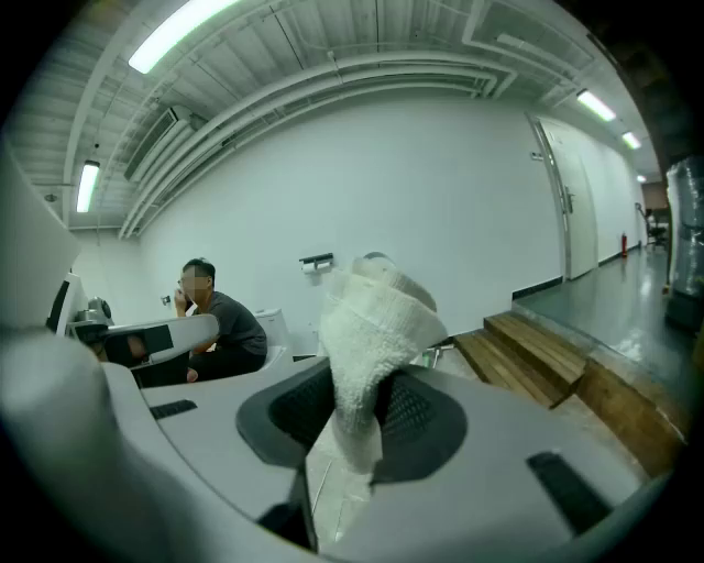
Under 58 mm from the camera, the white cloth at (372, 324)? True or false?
false

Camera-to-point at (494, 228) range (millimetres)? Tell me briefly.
About 1215 mm.

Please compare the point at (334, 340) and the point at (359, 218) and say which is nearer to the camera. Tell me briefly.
Going with the point at (334, 340).

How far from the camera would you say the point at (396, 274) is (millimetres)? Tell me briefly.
Around 92 mm.

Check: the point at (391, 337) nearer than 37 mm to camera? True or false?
false

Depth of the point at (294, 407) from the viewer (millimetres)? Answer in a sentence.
I'd say 61 mm.

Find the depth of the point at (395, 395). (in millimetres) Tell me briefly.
Depth: 74 mm.

